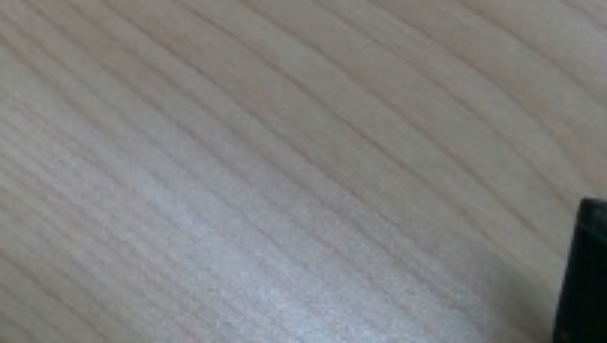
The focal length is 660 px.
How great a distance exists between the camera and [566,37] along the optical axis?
13.7 cm

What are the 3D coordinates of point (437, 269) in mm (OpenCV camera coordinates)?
(21, 16, 112)

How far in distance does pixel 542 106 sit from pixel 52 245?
9.1cm

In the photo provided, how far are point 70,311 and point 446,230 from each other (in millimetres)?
63

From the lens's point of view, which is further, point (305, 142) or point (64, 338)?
point (305, 142)

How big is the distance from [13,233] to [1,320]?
15 millimetres

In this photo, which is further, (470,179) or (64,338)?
(470,179)

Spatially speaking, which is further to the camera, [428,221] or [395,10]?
[395,10]

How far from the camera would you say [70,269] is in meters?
0.10

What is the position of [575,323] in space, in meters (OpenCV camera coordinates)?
(0.034, 0.019, 0.091)

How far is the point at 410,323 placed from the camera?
107mm

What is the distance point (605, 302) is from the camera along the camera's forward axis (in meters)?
0.08

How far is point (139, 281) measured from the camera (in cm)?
10.4

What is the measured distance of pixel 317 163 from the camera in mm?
118

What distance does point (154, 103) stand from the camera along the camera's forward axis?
119mm

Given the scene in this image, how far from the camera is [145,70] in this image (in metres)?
0.12

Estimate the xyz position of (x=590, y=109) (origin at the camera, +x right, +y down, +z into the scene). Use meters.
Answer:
(0.051, -0.011, 0.130)

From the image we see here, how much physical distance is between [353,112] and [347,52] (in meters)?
0.01

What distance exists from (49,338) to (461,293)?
0.07m

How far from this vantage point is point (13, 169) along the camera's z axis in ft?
0.36

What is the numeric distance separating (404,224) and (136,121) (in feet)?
0.16
